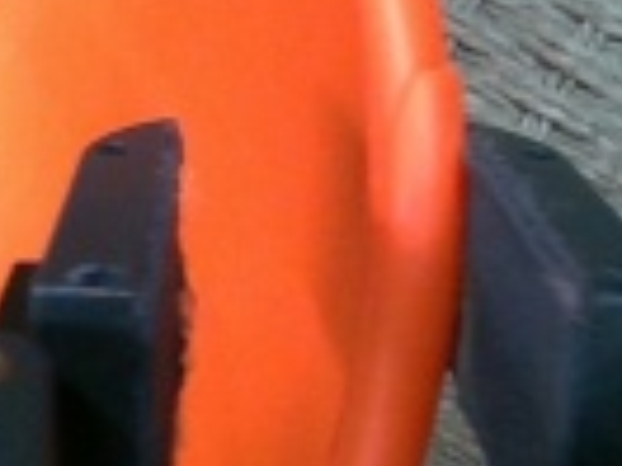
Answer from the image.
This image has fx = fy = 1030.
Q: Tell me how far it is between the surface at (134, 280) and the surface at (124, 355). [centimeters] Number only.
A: 0.5
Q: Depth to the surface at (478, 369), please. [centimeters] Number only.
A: 9.2
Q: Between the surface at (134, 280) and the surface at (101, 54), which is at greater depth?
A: surface at (101, 54)
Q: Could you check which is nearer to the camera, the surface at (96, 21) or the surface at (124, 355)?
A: surface at (124, 355)
